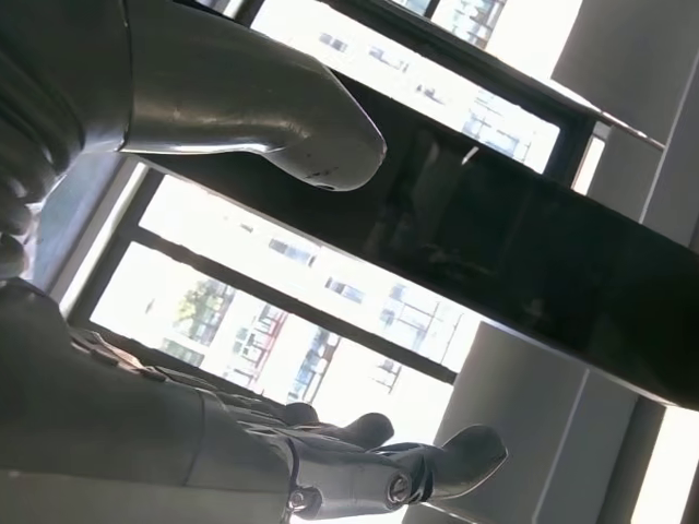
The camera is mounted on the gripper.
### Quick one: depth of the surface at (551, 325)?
41 cm from the camera.

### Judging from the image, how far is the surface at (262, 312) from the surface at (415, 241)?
About 237 cm, straight-line.

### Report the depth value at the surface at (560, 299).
The camera is 41 cm from the surface at (560, 299).

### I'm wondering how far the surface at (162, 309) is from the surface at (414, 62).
217 cm or so.

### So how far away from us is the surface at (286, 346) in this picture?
268 cm or so.

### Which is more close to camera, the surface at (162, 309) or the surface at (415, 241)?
The surface at (415, 241) is closer to the camera.

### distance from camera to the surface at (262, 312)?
I'd estimate 268 cm.

